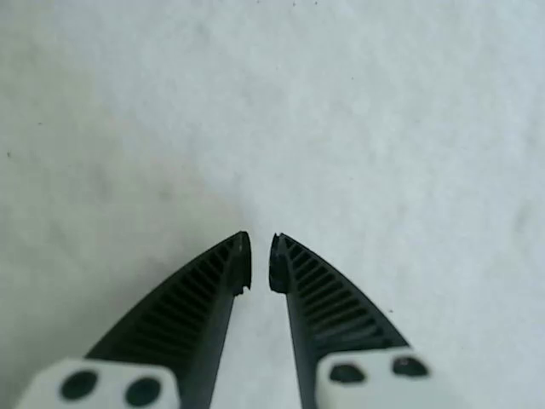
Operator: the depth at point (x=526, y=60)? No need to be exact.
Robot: 19 centimeters
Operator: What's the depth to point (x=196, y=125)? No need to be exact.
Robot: 15 centimeters
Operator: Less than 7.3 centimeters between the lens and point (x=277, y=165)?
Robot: No
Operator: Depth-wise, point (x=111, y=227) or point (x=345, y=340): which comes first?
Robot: Point (x=345, y=340)
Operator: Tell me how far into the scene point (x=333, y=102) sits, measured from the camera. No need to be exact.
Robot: 17 centimeters
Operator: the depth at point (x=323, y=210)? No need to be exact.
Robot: 17 centimeters
